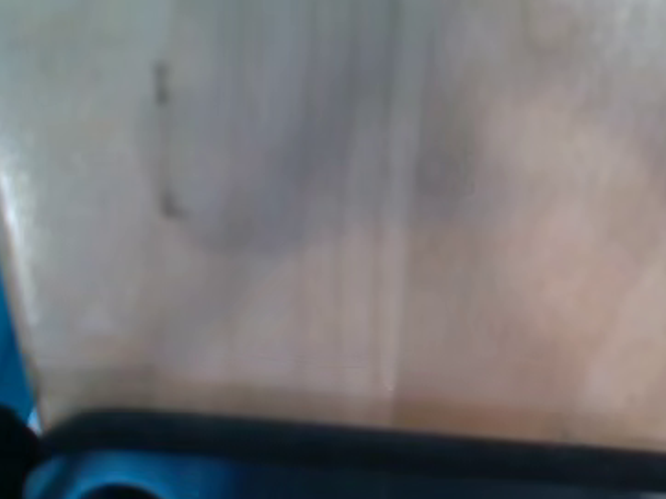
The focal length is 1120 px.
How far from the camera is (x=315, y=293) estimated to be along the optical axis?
0.408ft

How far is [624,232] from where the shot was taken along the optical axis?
11.5 centimetres

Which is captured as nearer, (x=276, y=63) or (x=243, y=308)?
(x=276, y=63)

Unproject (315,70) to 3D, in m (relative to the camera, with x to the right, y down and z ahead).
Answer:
(-0.002, -0.017, 0.107)

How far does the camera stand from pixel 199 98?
110 millimetres

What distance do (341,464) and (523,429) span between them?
23 millimetres

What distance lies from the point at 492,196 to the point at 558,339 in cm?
2.2

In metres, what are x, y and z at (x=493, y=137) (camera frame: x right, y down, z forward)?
(0.016, -0.011, 0.109)

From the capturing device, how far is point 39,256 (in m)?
0.125

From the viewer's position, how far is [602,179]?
11.1 cm

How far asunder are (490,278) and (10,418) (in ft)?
0.246

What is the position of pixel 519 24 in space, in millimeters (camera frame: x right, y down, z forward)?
(17, -20, 102)

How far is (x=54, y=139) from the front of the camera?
11.5 centimetres

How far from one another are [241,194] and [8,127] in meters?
0.023

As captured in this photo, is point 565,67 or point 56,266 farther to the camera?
point 56,266

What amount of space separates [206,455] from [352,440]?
18mm

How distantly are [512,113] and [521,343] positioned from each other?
0.031 meters

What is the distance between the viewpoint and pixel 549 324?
0.124 meters

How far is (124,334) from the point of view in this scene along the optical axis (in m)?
0.131

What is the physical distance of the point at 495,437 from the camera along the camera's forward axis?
0.449 feet
